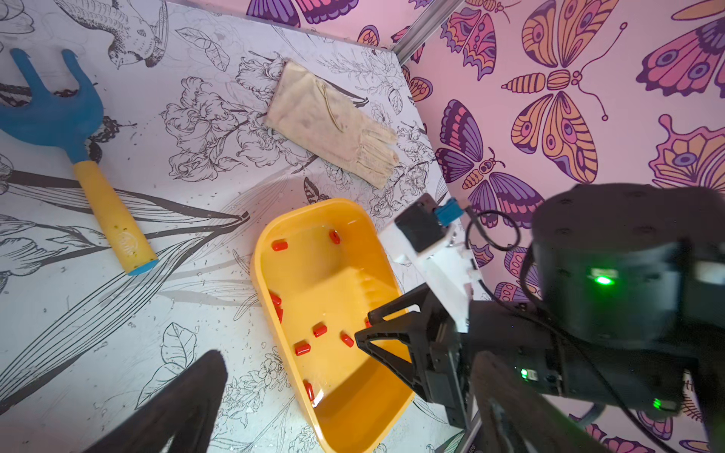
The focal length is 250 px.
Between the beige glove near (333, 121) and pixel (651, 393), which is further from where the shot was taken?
the beige glove near (333, 121)

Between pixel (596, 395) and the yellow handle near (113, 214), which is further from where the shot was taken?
the yellow handle near (113, 214)

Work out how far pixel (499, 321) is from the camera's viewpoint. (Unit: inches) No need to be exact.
roughly 7 in

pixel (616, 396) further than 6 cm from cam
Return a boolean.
true

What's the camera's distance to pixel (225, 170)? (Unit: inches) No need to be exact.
roughly 12 in

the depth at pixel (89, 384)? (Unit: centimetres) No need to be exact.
roughly 21 cm

